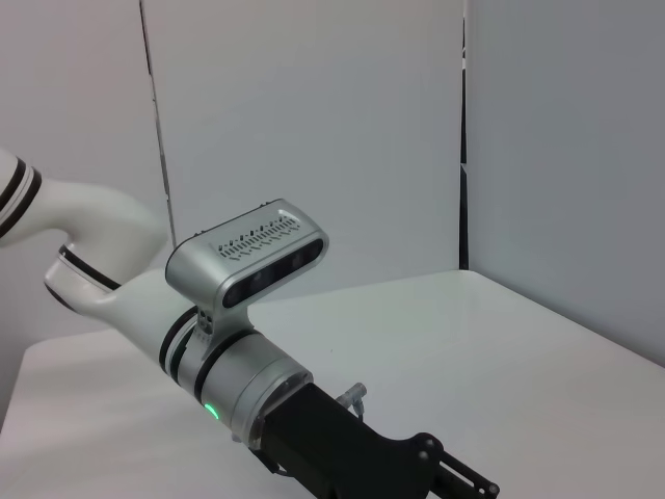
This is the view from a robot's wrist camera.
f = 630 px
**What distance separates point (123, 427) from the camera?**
55.8 cm

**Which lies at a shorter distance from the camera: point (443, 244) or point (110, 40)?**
Point (110, 40)

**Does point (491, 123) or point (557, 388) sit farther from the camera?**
Point (491, 123)

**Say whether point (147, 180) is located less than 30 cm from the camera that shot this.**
No

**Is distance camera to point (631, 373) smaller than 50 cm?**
No

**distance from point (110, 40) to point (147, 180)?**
15.8 cm

